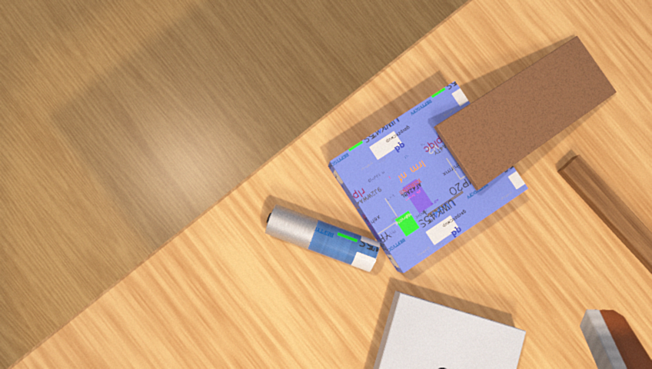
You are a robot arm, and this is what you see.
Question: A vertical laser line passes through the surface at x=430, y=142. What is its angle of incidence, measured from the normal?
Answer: 0 degrees

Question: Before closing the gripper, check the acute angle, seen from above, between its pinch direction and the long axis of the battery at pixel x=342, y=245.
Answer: 19 degrees

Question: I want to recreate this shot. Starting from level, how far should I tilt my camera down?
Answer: 83 degrees

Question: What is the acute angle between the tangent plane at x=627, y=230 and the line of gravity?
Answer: 90 degrees

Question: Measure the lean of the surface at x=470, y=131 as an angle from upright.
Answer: 76 degrees

